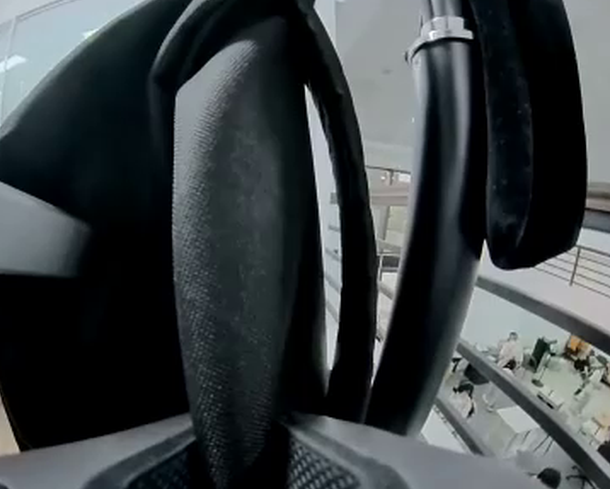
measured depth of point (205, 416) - 70 mm
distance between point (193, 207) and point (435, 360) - 160 mm
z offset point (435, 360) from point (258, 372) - 67 mm
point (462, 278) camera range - 142 mm
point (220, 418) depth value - 71 mm
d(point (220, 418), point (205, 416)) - 5 mm
